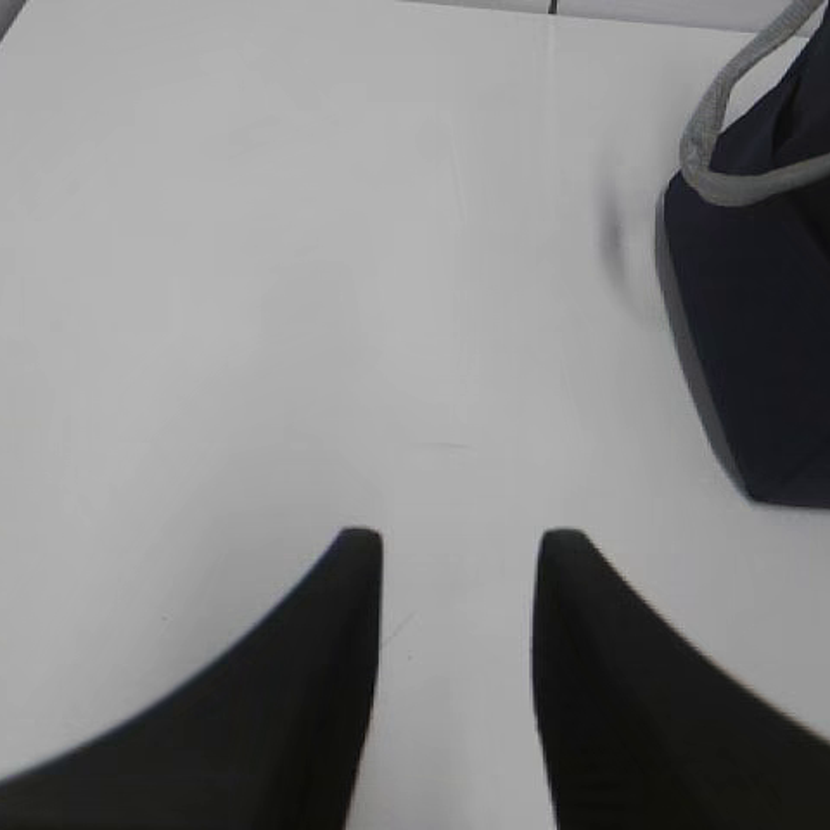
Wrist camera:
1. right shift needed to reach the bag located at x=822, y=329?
yes
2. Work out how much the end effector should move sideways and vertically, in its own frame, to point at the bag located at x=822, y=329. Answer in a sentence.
To center the bag located at x=822, y=329 on the tool axis, the gripper moves 5.9 inches to the right and 1.3 inches down.
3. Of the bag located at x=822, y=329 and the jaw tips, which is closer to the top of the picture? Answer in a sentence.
The bag located at x=822, y=329 is nearer the top of the picture than the jaw tips.
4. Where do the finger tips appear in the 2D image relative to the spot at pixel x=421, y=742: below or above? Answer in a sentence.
In the 2D image, the finger tips are above the spot at pixel x=421, y=742.
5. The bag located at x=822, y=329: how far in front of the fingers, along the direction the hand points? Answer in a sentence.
Depth-wise, along the approach, the bag located at x=822, y=329 lies in front of the fingers by 9.5 inches.
